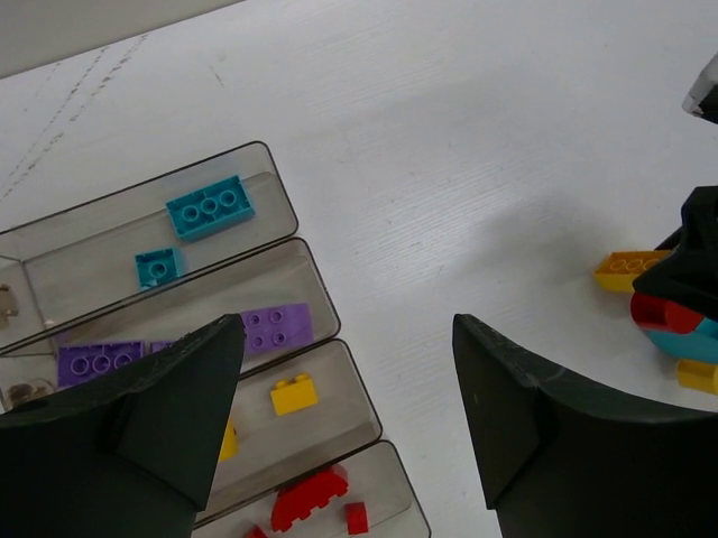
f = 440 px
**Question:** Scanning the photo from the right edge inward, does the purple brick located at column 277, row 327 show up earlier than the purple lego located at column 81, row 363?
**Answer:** yes

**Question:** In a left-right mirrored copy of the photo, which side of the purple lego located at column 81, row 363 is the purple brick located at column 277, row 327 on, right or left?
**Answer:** left

